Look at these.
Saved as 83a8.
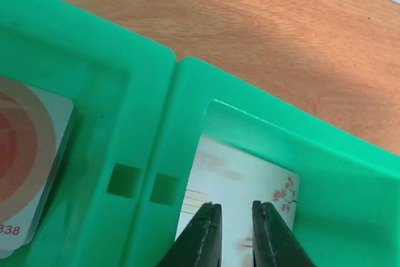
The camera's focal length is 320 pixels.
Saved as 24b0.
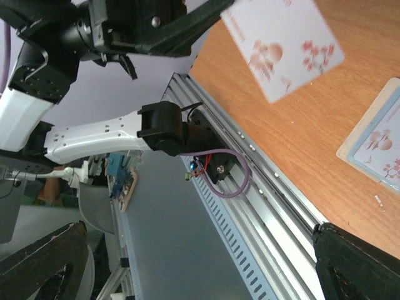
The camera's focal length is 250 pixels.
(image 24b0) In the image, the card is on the right.
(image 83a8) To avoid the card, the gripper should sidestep right.
